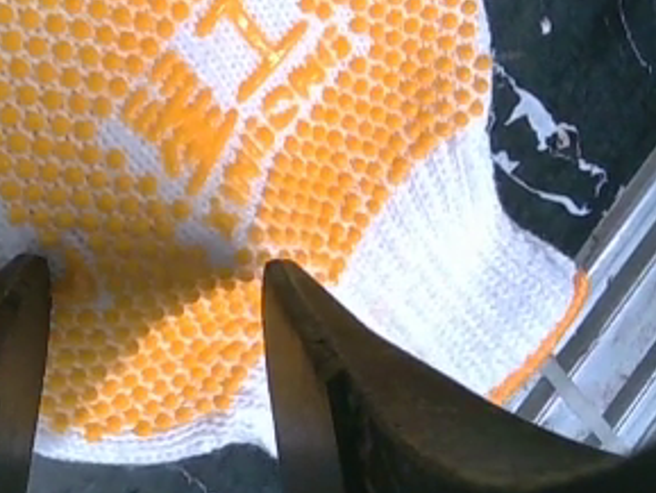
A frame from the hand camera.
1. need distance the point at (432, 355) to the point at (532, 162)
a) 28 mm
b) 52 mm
b)
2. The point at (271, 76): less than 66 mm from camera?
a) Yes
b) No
b)
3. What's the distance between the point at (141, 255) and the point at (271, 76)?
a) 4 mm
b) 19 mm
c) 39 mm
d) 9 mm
c)
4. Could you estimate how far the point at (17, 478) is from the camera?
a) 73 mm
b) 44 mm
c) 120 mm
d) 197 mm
c)
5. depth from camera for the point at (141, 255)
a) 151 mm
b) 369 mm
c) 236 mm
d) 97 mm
a)
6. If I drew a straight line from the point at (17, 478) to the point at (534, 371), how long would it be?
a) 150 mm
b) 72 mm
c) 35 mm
a)
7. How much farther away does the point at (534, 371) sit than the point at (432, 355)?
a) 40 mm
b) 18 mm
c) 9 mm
a)
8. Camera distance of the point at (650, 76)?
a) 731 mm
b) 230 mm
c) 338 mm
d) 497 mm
b)
